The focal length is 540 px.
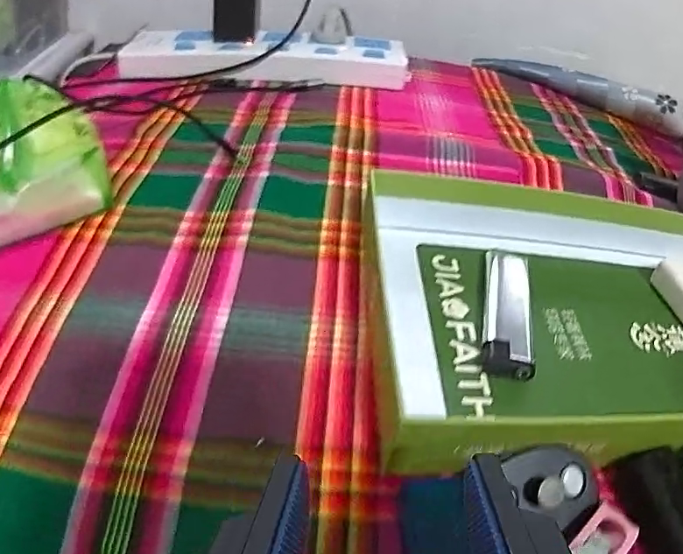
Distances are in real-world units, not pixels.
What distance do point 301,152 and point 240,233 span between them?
0.091 m

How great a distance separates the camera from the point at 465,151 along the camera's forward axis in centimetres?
35.4

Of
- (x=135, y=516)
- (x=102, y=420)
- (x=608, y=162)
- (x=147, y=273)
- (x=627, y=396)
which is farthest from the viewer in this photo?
(x=608, y=162)

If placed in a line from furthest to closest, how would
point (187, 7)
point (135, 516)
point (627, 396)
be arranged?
1. point (187, 7)
2. point (627, 396)
3. point (135, 516)

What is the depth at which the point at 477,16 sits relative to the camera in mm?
606

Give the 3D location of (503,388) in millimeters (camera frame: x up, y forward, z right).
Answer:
(-45, 209, 66)

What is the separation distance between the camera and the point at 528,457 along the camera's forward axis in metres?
0.161

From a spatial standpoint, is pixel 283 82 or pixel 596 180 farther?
pixel 283 82

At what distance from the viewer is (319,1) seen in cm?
59.4

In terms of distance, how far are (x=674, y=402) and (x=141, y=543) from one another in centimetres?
23.0

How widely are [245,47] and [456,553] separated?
1.371 ft

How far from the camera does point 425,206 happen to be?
274mm

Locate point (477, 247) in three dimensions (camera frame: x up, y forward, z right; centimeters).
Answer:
(1.6, 27.8, 7.1)

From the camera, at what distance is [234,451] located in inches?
7.10

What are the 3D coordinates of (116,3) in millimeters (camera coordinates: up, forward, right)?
(348, 575, -286)

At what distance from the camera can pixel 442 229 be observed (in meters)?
0.283

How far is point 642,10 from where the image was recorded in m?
0.581

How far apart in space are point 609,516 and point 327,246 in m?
0.179

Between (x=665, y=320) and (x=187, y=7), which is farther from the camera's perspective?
(x=187, y=7)

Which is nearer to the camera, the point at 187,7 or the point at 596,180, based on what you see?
the point at 596,180

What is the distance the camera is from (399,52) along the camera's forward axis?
0.455 meters

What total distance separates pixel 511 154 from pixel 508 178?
3.2 centimetres

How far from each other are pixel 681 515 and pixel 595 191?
0.834ft
